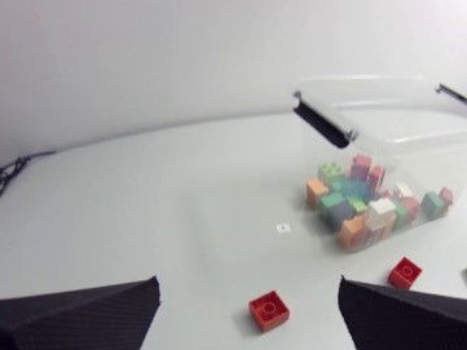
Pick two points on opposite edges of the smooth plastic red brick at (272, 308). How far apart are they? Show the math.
Physical size ≈ 3.6 cm
Endpoints: (254, 318), (284, 303)
Size in pixels = sqrt((284 - 254)^2 + (318 - 303)^2) = 34 px
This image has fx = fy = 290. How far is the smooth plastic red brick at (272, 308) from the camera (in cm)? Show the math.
Distance from the camera = focal length * physical size / size in pixels = 290 * 3.6 / 34 = 30.7 cm
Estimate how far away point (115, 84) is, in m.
0.57
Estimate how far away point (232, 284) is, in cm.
34.0
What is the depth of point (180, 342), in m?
0.28
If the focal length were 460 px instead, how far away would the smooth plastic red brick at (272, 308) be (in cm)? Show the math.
Distance from the camera = focal length * physical size / size in pixels = 460 * 3.6 / 34 = 48.7 cm
